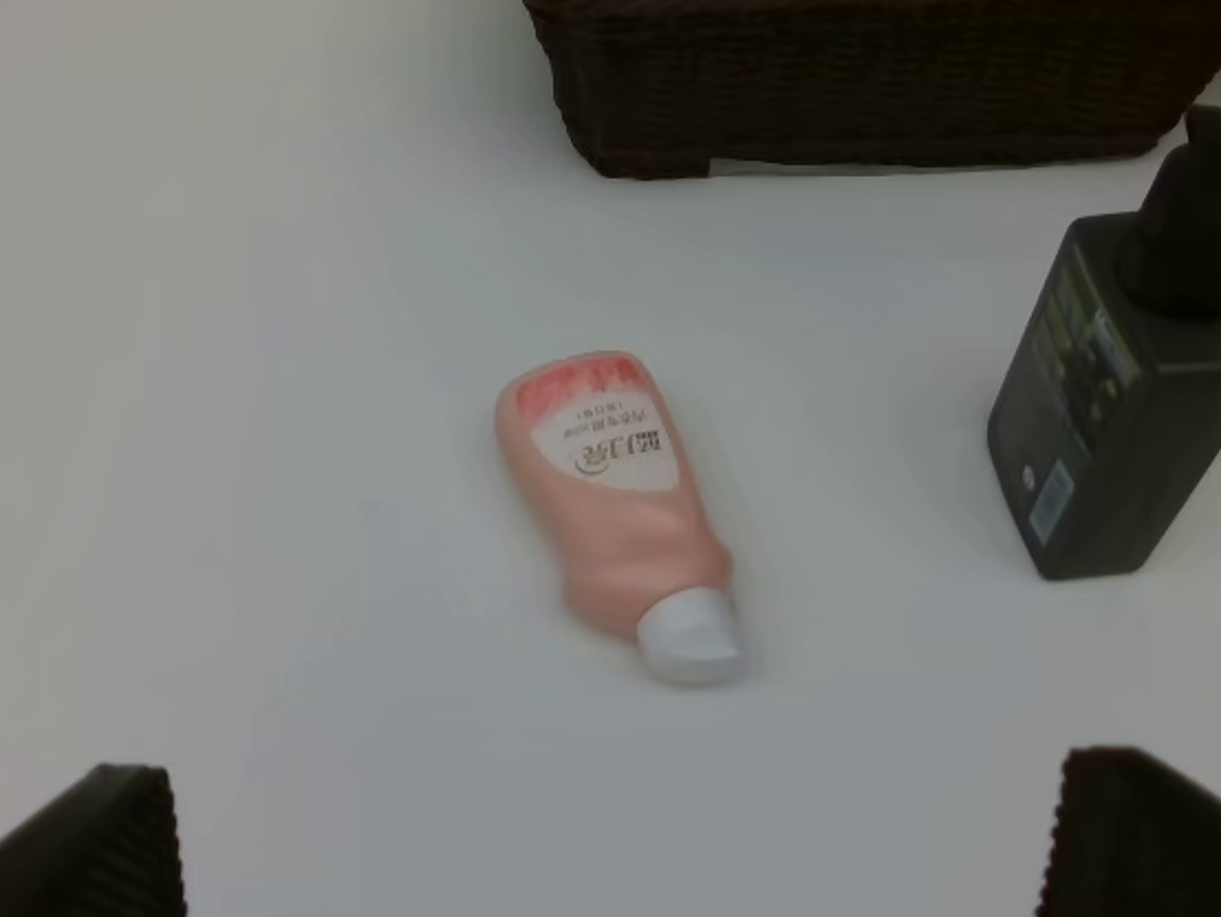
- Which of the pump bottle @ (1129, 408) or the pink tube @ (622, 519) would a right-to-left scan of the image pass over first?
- The pump bottle
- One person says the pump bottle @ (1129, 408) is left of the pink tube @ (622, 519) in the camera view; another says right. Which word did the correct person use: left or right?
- Right
